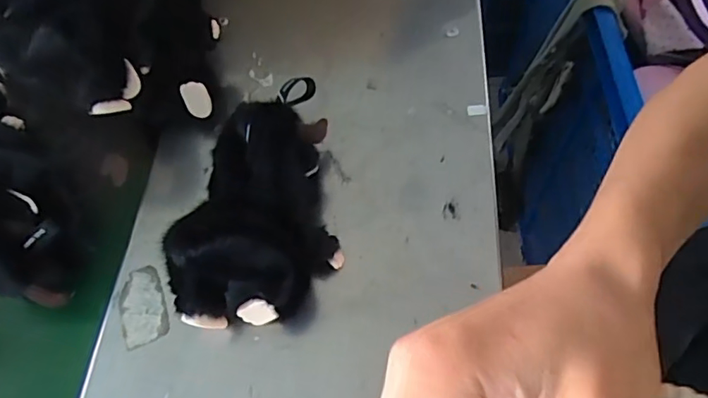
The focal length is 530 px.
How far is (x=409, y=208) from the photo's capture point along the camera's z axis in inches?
13.76

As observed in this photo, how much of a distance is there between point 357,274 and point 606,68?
51.4 cm

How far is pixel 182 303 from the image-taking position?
28.8 centimetres

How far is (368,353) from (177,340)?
0.370 feet

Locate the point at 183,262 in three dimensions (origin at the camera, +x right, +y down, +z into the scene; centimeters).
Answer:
(-9.1, 3.4, 28.1)

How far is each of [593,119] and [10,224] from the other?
27.42 inches

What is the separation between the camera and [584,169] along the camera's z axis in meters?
0.788

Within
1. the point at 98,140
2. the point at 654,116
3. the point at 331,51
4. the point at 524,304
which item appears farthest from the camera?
the point at 331,51

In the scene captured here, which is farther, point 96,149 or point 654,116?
point 96,149

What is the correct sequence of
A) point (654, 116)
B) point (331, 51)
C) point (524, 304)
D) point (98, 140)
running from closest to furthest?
point (524, 304) < point (654, 116) < point (98, 140) < point (331, 51)

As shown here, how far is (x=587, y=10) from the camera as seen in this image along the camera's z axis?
69.7cm

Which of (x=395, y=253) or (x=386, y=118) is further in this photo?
(x=386, y=118)

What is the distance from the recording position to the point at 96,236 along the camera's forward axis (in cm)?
35.9

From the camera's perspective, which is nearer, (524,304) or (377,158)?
(524,304)

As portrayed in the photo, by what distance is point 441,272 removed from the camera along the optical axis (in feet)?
1.072

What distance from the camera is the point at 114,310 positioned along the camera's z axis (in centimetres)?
32.3

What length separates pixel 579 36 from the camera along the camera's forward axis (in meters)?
0.738

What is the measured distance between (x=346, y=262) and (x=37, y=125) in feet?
0.693

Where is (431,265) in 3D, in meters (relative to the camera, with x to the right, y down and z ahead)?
(0.048, 0.042, 0.329)

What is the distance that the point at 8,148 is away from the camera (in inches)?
12.57

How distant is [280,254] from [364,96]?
158 millimetres

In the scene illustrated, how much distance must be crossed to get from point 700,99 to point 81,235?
0.387 metres

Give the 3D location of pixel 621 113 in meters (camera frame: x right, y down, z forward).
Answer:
(0.332, -0.106, 0.655)
